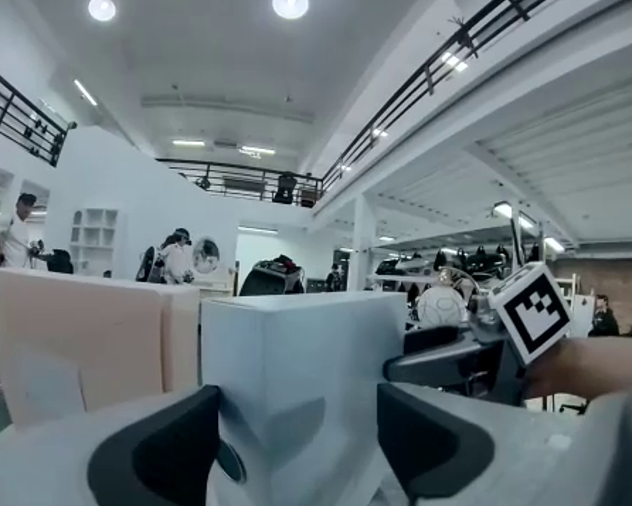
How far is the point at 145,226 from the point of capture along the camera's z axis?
3009 mm

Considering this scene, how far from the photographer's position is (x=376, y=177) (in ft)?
9.555

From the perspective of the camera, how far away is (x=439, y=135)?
6.097 ft

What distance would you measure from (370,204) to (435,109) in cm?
167.1

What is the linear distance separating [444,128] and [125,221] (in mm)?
4603

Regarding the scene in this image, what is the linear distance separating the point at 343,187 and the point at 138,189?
3625 millimetres

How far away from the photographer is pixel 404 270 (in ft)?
8.185

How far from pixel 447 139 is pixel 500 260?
121.0 cm

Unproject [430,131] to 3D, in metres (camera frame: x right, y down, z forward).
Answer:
(1.176, -1.280, 1.974)

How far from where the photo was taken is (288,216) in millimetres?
5489

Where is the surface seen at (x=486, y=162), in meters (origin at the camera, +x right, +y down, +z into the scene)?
(2.001, -1.115, 2.111)

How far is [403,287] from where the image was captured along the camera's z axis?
10.272ft

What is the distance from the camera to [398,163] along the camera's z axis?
96.90 inches

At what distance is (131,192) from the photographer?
2.935 meters

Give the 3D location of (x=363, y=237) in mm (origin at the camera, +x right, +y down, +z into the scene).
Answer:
(697, -235, 3135)

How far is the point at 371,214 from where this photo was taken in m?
3.265
